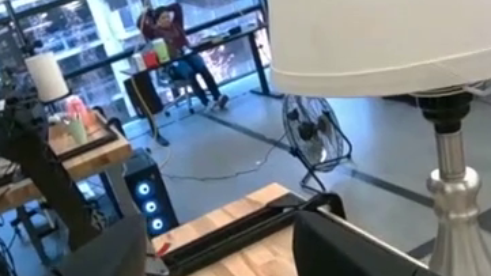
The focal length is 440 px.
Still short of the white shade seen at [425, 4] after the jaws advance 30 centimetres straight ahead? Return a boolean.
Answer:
False
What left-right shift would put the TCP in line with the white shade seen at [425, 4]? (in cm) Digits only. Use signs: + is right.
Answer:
11.0
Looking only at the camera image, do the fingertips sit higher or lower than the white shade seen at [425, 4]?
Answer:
Lower
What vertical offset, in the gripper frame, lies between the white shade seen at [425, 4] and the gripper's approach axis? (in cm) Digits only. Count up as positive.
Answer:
5.1
